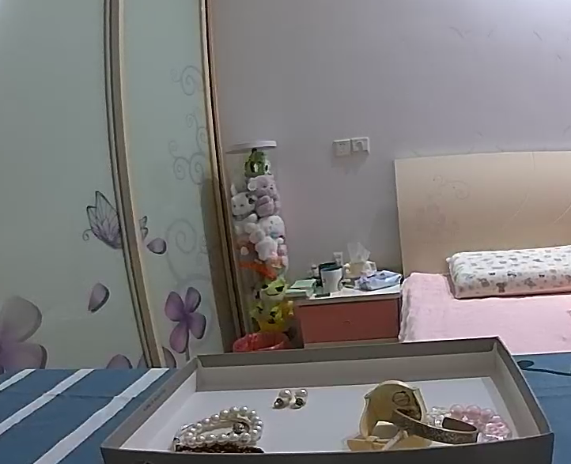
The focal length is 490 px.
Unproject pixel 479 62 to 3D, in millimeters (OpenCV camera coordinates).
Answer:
(881, -850, 2119)

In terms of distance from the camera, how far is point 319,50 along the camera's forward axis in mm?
2319

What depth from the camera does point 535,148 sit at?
2075 mm

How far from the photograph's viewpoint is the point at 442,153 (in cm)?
220.0

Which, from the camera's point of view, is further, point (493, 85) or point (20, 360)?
point (493, 85)

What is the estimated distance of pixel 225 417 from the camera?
0.408 m

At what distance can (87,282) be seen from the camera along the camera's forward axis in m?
1.462

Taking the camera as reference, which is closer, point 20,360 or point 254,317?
point 20,360

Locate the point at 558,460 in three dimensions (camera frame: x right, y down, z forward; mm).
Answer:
(182, 150, 264)

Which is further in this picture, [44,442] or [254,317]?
[254,317]

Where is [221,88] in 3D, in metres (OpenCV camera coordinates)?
(-0.345, -0.748, 2.463)

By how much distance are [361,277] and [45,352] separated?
1391mm

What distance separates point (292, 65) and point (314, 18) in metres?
0.270

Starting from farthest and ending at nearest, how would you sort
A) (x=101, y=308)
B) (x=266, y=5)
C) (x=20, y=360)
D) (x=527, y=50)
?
(x=266, y=5), (x=527, y=50), (x=101, y=308), (x=20, y=360)

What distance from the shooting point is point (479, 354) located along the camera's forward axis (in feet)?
1.445

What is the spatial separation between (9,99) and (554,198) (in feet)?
7.076

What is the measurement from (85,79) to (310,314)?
132.1 centimetres

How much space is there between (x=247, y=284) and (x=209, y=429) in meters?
1.996

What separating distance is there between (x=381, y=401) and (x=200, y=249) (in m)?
1.929

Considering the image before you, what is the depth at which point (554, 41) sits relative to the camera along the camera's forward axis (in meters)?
2.006

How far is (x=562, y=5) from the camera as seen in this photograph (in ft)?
6.482

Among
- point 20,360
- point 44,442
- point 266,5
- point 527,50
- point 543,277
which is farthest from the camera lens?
point 266,5

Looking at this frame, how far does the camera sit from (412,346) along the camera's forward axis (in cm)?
46.2
